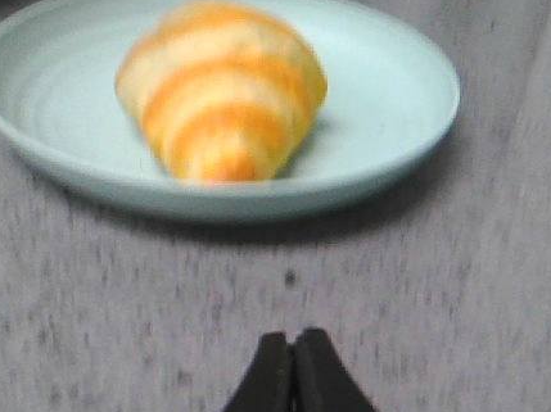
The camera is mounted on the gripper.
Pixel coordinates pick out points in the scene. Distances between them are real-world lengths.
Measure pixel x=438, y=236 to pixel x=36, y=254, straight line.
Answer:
5.5 in
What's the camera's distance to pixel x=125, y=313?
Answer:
7.4 in
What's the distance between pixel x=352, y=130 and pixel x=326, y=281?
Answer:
3.8 in
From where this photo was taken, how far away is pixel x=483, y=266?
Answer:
8.5 in
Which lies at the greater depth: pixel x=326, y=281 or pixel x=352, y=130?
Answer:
pixel x=352, y=130
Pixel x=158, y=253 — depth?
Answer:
8.4 in
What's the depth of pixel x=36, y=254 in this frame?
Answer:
8.1 in
